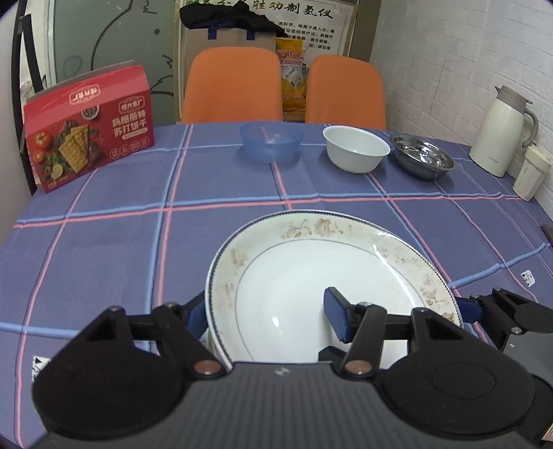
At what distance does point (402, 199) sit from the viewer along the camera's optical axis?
14.16 inches

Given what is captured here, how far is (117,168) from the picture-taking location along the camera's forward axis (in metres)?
0.340

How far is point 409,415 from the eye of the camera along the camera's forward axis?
4.0 centimetres

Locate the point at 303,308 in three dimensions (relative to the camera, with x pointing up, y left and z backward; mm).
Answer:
(-48, -11, -153)

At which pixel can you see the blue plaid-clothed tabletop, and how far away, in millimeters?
(104,242), 233 millimeters

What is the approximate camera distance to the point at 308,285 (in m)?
0.161

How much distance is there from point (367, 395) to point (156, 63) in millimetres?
1535

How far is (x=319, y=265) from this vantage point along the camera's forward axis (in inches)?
6.74

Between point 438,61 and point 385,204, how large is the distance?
0.886 m

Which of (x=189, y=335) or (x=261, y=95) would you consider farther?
(x=261, y=95)

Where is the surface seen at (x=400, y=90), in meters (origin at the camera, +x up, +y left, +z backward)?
(0.670, -0.554, -1.018)

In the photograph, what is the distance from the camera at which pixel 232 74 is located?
2.548 feet

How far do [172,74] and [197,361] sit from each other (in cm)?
148.6

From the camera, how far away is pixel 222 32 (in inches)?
33.76

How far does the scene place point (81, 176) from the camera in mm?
316

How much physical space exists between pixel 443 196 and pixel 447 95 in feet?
2.234

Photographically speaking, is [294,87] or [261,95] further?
[294,87]

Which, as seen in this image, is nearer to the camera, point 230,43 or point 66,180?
point 66,180
